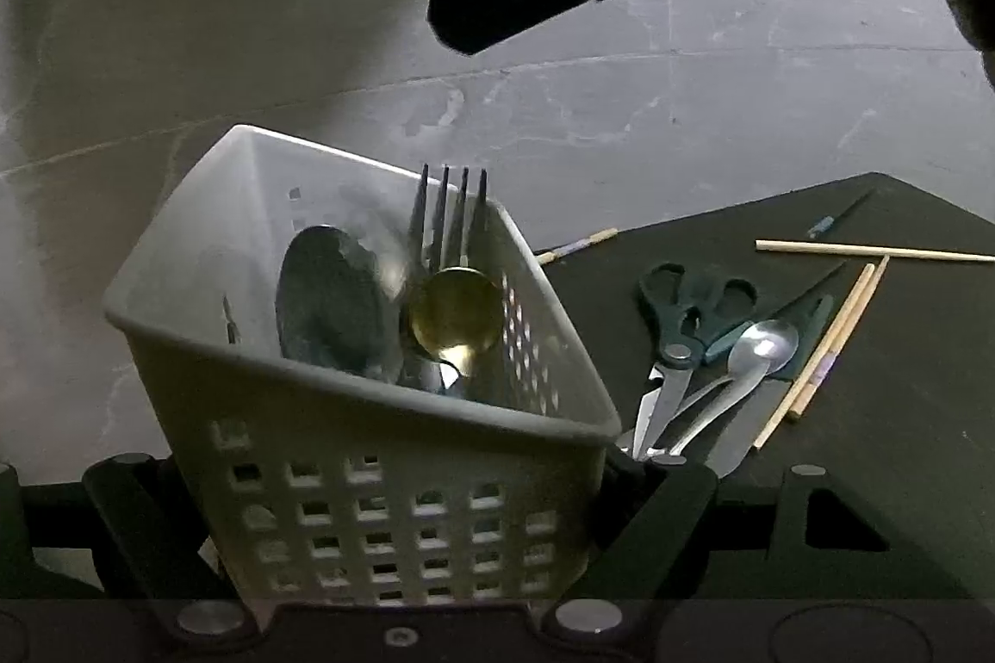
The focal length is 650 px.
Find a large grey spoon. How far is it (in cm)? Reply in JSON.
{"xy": [333, 312], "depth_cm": 18.9}
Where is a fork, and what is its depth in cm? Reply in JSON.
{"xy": [445, 240], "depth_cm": 20.2}
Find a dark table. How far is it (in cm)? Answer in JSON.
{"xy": [911, 459], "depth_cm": 23.9}
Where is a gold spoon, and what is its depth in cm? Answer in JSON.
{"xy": [454, 317], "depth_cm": 19.2}
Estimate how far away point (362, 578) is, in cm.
11.6
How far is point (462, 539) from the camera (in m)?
0.111
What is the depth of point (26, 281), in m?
0.393
